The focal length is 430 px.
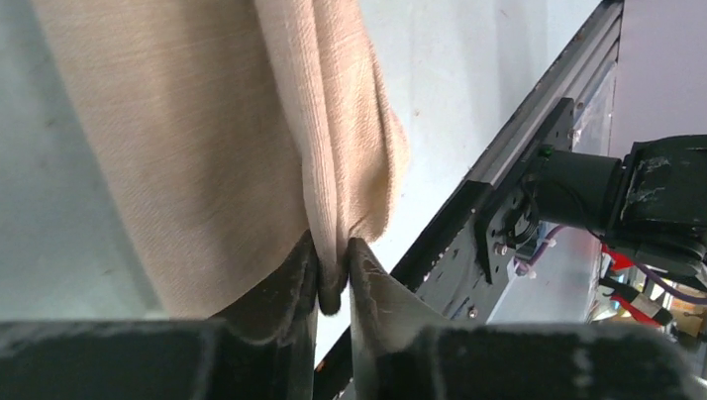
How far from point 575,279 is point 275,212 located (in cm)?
61.7

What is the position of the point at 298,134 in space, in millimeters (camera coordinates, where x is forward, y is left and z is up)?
(130, 17, 20)

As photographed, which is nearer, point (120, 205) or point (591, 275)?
point (120, 205)

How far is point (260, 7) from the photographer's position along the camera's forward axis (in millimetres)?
123

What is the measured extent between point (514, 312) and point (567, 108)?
0.678ft

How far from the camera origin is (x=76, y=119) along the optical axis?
108 millimetres

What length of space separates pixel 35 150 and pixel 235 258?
0.241 feet

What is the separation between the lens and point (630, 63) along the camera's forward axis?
562 millimetres

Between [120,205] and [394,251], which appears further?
[394,251]

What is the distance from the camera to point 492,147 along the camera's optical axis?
322 mm

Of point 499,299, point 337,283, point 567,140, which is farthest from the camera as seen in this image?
point 567,140

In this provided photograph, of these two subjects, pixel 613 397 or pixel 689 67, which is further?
pixel 689 67

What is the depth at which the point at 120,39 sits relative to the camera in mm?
112

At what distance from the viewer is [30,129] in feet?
0.329

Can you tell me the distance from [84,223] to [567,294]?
65.9 cm

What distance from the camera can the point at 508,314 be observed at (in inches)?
16.44

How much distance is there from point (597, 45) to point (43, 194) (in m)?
0.543

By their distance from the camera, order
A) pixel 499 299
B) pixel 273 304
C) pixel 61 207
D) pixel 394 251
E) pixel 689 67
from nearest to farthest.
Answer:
pixel 273 304 → pixel 61 207 → pixel 394 251 → pixel 499 299 → pixel 689 67

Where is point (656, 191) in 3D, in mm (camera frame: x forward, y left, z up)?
(295, -207, 6)

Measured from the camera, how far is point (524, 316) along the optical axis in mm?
469

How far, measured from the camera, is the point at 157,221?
0.428ft

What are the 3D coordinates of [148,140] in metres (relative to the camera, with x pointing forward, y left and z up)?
(0.123, 0.061, 0.018)

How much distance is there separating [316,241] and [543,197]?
0.923 feet
